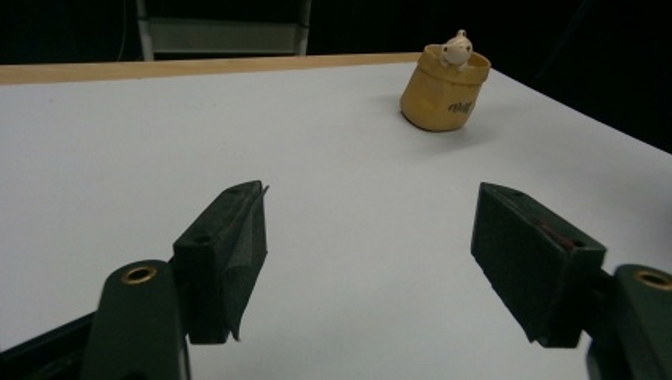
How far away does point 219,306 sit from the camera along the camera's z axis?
0.230 ft

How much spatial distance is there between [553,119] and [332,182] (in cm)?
40.1

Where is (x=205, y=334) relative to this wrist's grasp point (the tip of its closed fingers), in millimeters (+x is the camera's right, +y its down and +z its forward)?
(-38, 24, -40)

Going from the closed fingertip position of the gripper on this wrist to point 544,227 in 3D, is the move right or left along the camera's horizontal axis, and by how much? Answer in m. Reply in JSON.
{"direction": "right", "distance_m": 0.035}

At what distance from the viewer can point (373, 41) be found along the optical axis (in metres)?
1.73

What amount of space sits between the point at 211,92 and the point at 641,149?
1.872 ft

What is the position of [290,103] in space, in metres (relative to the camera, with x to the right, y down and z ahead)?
(-0.049, -0.097, 0.387)

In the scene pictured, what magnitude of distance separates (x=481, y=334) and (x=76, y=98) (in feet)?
1.25

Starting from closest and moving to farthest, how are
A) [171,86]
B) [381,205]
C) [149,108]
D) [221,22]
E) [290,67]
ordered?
[381,205] < [149,108] < [171,86] < [290,67] < [221,22]

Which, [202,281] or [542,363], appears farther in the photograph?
[542,363]

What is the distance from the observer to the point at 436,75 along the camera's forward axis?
14.11 inches

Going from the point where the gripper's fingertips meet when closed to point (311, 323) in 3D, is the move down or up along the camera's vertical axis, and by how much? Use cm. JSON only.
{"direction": "down", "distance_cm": 6.7}

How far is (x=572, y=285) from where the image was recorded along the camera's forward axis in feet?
0.22

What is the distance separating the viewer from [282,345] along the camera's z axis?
17.5 centimetres

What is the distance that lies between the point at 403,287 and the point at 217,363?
0.379 ft

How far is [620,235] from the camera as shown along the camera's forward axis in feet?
1.00

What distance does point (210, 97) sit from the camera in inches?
14.27

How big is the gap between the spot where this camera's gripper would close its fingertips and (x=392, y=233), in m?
0.15

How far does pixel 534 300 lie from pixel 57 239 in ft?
0.78

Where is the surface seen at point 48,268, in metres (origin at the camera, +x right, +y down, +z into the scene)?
(-0.154, 0.042, 0.183)

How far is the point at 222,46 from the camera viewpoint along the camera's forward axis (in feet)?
5.32

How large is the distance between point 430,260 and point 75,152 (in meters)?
0.27

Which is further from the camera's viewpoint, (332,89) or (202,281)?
(332,89)

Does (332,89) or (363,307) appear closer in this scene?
(363,307)

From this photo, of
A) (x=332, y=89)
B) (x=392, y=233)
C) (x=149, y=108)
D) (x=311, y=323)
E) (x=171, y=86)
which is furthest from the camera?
(x=332, y=89)

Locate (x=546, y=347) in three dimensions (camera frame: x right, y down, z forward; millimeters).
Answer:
(46, 35, 74)

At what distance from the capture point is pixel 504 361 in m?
0.19
